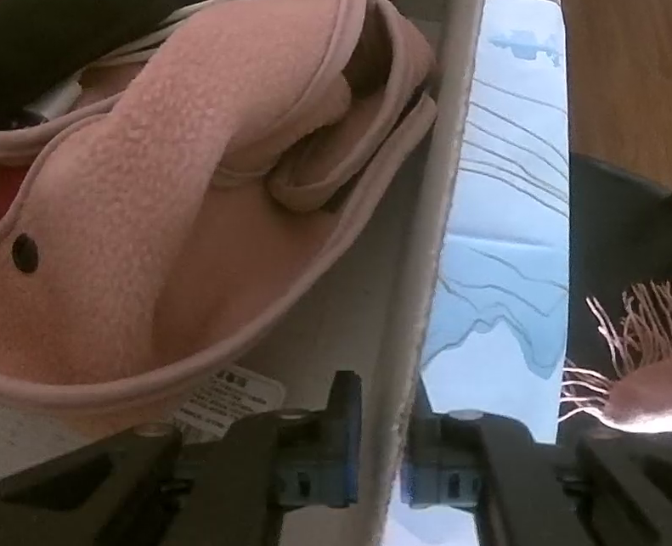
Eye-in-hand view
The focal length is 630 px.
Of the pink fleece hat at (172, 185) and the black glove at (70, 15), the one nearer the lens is the pink fleece hat.
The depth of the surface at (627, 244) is 23.0 in.
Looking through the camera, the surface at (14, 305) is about 6.0 in away.
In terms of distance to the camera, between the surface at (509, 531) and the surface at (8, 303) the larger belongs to the surface at (8, 303).
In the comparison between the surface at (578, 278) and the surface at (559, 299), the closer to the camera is the surface at (559, 299).
